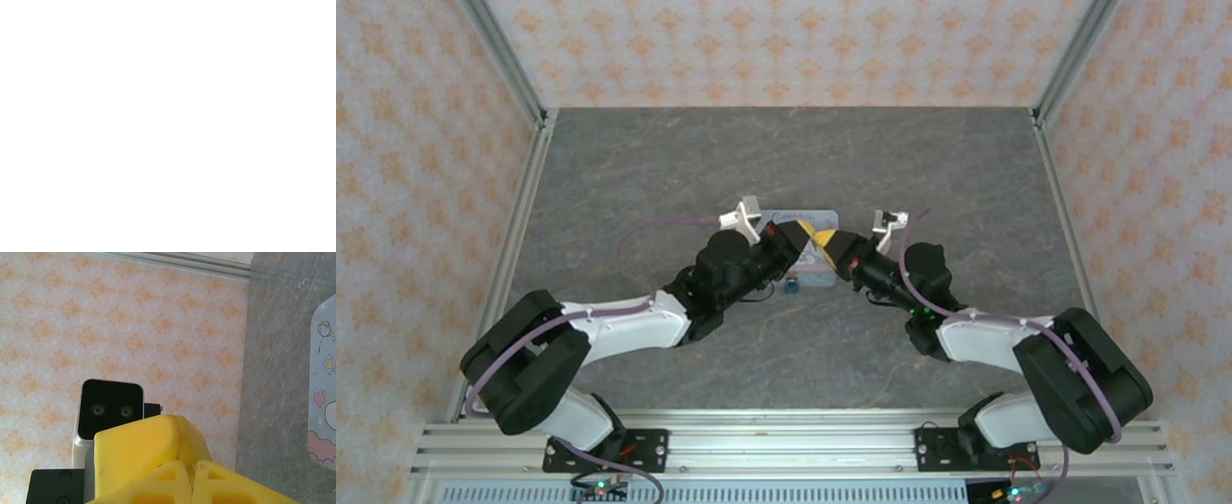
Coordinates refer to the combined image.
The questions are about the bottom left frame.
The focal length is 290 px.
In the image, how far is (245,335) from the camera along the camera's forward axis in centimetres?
70.2

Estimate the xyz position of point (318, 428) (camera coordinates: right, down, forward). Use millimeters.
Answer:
(114, 39, 209)

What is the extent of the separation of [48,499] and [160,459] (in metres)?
0.087

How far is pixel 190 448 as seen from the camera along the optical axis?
9.8 cm

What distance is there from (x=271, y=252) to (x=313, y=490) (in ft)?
1.580

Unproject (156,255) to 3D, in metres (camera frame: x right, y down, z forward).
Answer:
(-0.032, -0.339, 0.791)

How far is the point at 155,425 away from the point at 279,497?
5.0 centimetres

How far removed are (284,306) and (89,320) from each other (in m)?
0.509

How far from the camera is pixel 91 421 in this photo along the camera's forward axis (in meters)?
0.187

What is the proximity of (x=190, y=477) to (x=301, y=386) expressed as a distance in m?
0.362

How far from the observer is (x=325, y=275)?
1.171ft

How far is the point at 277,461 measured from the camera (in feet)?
1.447

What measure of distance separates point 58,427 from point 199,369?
0.383 m

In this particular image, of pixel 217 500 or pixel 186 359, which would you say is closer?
pixel 217 500

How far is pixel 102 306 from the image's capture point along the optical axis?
0.787 m

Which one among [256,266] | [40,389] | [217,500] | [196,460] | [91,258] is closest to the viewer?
[217,500]

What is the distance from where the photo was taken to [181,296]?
0.800 meters

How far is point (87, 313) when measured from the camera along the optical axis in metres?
0.781

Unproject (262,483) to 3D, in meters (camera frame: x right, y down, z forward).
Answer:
(0.164, 0.183, 0.488)

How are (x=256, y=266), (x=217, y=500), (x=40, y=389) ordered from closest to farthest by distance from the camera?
(x=217, y=500), (x=256, y=266), (x=40, y=389)

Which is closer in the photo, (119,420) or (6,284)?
(119,420)

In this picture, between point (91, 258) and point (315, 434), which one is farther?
point (91, 258)

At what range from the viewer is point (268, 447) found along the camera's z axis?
48.1 centimetres
